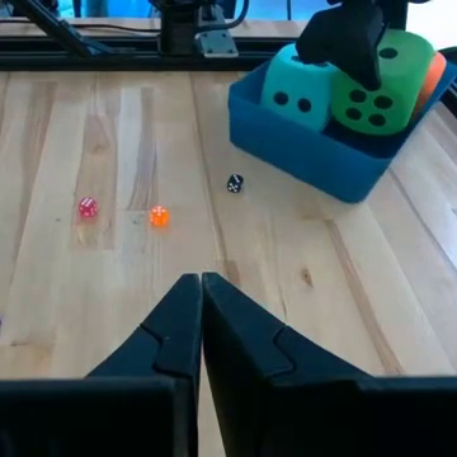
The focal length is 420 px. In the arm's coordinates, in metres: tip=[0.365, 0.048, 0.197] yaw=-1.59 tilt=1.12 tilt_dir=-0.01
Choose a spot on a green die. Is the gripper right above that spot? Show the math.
Green die: at (375, 103)
Going straight down, the gripper lands: below the picture
Gap right in the picture ≈ 0.197 m
Gap up in the picture ≈ 0.321 m
Picture right, in the arm's axes = (cos(yaw), sin(yaw)) = (cos(-1.59), sin(-1.59)) = (-0.019, -1.000)
Picture up, in the arm's axes = (-sin(yaw), cos(yaw)) = (1.000, -0.019)
Move = gap right × picture right + gap up × picture up = 0.197 × (-0.019, -1.000) + 0.321 × (1.000, -0.019) = (0.317, -0.203) m
New position = tip + move = (0.365, 0.048) + (0.317, -0.203) = (0.682, -0.155) m
Distance to move = √(0.317² + (-0.203)²) = 0.376 m
Lined up (within 0.02 m)? 0.376 ≥ 0.02, so no
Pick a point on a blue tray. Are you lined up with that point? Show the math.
Blue tray: at (324, 160)
Going straight down, the gripper lands: below the picture
Gap right in the picture ≈ 0.143 m
Gap up in the picture ≈ 0.278 m
Picture right, in the arm's axes = (cos(yaw), sin(yaw)) = (cos(-1.59), sin(-1.59)) = (-0.019, -1.000)
Picture up, in the arm's axes = (-sin(yaw), cos(yaw)) = (1.000, -0.019)
Move = gap right × picture right + gap up × picture up = 0.143 × (-0.019, -1.000) + 0.278 × (1.000, -0.019) = (0.275, -0.148) m
New position = tip + move = (0.365, 0.048) + (0.275, -0.148) = (0.640, -0.100) m
Distance to move = √(0.275² + (-0.148)²) = 0.312 m
Lined up (within 0.02 m)? 0.312 ≥ 0.02, so no
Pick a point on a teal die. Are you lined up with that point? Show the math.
Teal die: at (295, 86)
Going straight down, the gripper lands: below the picture
Gap right in the picture ≈ 0.125 m
Gap up in the picture ≈ 0.366 m
Picture right, in the arm's axes = (cos(yaw), sin(yaw)) = (cos(-1.59), sin(-1.59)) = (-0.019, -1.000)
Picture up, in the arm's axes = (-sin(yaw), cos(yaw)) = (1.000, -0.019)
Move = gap right × picture right + gap up × picture up = 0.125 × (-0.019, -1.000) + 0.366 × (1.000, -0.019) = (0.364, -0.132) m
New position = tip + move = (0.365, 0.048) + (0.364, -0.132) = (0.729, -0.084) m
Distance to move = √(0.364² + (-0.132)²) = 0.387 m
Lined up (within 0.02 m)? 0.387 ≥ 0.02, so no
